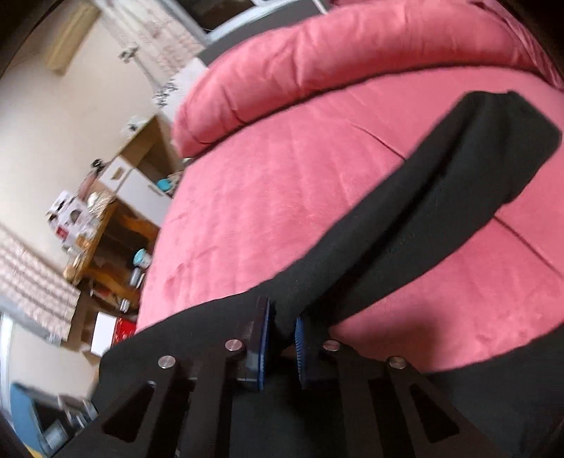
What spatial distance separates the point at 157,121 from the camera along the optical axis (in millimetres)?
1540

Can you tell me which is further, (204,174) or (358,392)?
(204,174)

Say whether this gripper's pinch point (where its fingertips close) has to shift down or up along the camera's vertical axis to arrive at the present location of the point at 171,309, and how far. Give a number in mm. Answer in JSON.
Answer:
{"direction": "down", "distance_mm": 61}

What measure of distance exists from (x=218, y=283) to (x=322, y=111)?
356mm

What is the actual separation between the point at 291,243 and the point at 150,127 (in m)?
2.060

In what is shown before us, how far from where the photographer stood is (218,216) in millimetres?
338

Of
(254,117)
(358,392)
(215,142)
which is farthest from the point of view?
(215,142)

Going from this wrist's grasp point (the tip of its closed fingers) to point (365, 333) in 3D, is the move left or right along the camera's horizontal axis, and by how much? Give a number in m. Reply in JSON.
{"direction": "right", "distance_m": 0.065}

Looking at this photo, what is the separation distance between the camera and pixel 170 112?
138.9 cm

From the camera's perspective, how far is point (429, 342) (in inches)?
4.62

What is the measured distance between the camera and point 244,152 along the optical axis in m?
0.417

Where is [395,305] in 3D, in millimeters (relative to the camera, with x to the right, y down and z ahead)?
(89, 46, 146)

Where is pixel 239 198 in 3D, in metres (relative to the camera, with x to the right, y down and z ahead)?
(-0.063, -0.073, 0.330)

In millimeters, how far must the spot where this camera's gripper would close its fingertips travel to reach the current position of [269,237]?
132

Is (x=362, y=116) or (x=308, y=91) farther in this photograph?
(x=308, y=91)

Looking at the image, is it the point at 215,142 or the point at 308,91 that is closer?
the point at 308,91

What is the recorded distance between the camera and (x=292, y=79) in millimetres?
363

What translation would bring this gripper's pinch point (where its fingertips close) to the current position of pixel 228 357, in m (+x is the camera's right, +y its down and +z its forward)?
(-0.020, 0.005, -0.059)

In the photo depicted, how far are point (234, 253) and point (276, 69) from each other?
401 millimetres

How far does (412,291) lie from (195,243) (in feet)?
1.028

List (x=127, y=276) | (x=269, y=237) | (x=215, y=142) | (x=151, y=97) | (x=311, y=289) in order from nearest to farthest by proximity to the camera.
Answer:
1. (x=311, y=289)
2. (x=269, y=237)
3. (x=215, y=142)
4. (x=127, y=276)
5. (x=151, y=97)

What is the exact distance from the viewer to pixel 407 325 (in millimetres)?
133

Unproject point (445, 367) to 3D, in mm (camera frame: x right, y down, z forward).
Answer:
(118, 87, 102)

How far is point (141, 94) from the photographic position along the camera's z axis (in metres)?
1.289

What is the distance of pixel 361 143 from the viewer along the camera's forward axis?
25.1 centimetres

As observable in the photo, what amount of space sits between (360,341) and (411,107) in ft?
1.105
